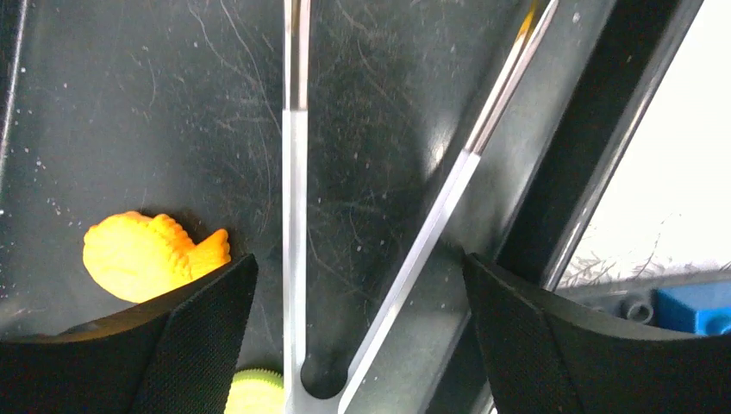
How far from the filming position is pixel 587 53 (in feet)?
0.44

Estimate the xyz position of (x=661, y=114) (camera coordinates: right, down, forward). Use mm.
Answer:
(111, -36, 138)

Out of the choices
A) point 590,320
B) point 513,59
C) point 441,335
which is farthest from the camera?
point 441,335

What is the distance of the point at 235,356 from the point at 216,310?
0.03 meters

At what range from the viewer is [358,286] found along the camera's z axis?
159mm

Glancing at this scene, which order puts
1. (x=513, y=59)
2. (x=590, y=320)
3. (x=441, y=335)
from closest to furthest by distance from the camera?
(x=590, y=320)
(x=513, y=59)
(x=441, y=335)

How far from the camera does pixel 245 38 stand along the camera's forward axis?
14.3 cm

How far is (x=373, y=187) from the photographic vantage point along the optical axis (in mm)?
150

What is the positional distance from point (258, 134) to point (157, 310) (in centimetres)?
8.2

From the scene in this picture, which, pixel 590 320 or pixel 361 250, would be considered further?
pixel 361 250

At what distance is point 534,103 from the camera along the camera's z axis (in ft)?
0.46

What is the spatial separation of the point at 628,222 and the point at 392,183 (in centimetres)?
9.6

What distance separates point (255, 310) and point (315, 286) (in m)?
0.03

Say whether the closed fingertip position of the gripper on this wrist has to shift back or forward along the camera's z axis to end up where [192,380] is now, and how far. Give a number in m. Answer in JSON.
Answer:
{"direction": "back", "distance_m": 0.056}

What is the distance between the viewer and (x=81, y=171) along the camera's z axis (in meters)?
0.16

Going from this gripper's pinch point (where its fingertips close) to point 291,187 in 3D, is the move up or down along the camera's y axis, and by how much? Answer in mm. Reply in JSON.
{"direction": "up", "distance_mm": 28}

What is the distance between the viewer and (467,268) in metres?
0.14

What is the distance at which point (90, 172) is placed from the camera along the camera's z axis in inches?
6.20

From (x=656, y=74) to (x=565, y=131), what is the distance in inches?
1.20

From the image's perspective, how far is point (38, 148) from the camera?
0.16m

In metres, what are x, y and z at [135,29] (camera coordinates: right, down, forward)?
(-0.092, -0.072, 0.145)

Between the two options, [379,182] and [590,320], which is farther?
[379,182]

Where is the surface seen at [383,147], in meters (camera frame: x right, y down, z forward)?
(0.006, -0.025, 0.147)

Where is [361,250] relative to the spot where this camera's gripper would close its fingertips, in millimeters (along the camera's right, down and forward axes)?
(0, -2, 6)

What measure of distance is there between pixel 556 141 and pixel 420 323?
9.1 centimetres

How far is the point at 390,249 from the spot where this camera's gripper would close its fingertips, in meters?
0.01

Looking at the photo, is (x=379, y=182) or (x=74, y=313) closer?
(x=379, y=182)
